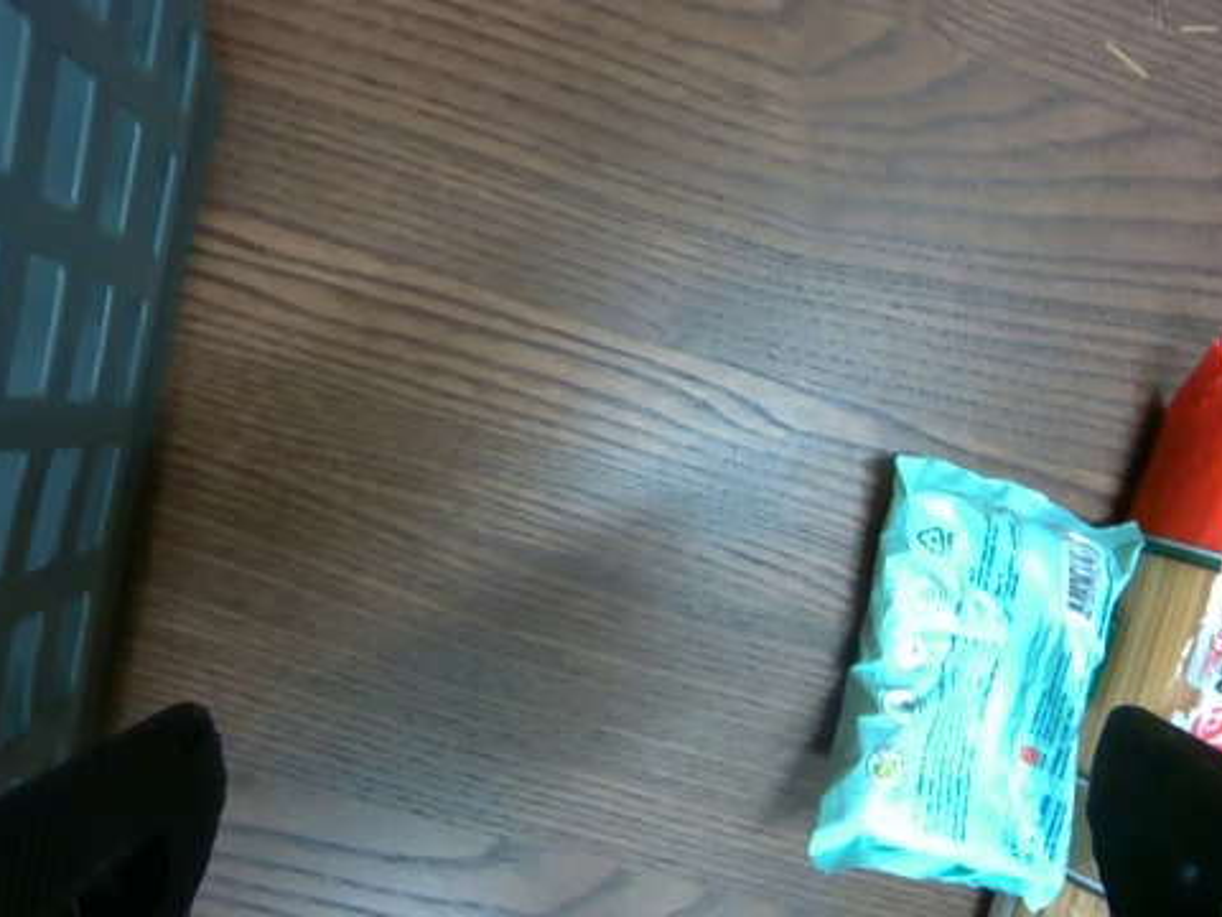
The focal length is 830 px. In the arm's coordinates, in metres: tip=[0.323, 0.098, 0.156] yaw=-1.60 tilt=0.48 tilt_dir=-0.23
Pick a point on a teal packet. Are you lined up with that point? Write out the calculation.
Teal packet: at (1001, 576)
Spot straight below the gripper: (585, 572)
Gap right in the picture ≈ 0.125 m
Gap up in the picture ≈ 0.002 m
Picture right, in the arm's axes = (cos(yaw), sin(yaw)) = (cos(-1.60), sin(-1.60)) = (-0.029, -1.000)
Picture up, in the arm's axes = (-sin(yaw), cos(yaw)) = (1.000, -0.029)
Move = gap right × picture right + gap up × picture up = 0.125 × (-0.029, -1.000) + 0.002 × (1.000, -0.029) = (-0.002, -0.125) m
New position = tip + move = (0.323, 0.098) + (-0.002, -0.125) = (0.321, -0.027) m
Distance to move = √((-0.002)² + (-0.125)²) = 0.125 m
Lined up (within 0.02 m)? 0.125 ≥ 0.02, so no
